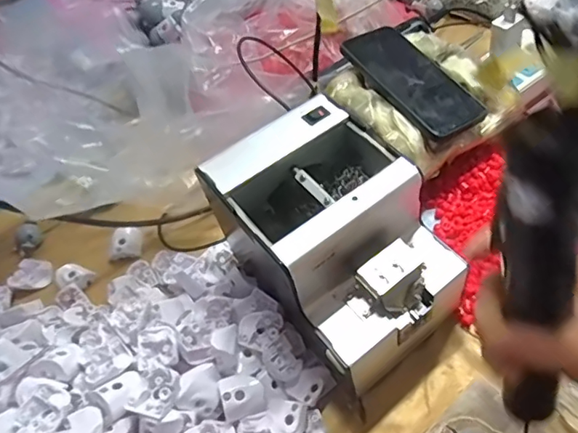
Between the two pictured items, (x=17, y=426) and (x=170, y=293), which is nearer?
(x=17, y=426)

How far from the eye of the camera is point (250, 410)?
400 mm

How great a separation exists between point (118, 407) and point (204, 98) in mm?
326

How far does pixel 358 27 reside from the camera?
66.1 cm

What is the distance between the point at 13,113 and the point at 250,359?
0.476 m

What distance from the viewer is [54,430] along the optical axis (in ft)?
1.295

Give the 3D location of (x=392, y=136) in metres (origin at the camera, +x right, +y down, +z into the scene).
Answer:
(0.106, -0.081, 0.508)

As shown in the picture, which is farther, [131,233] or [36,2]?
[36,2]

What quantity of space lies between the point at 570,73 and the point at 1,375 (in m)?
0.454

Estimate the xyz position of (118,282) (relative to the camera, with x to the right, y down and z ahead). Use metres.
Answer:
(-0.157, 0.062, 0.524)

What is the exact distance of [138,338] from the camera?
43.0 cm

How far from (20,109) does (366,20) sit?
45.1cm

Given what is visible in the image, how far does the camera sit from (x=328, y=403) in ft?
1.393

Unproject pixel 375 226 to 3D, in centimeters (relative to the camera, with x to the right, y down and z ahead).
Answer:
(7.0, 0.8, 40.6)

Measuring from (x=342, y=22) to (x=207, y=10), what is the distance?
0.546 feet

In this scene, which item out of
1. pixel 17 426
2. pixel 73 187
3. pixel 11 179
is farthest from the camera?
pixel 11 179

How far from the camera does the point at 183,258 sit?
514mm

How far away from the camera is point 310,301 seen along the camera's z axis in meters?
0.397

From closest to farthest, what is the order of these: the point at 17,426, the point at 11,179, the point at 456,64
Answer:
1. the point at 17,426
2. the point at 456,64
3. the point at 11,179

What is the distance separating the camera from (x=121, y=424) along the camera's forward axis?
1.322 ft

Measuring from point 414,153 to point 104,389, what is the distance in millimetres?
331

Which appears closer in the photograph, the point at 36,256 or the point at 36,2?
the point at 36,256

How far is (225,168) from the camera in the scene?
41.0 cm
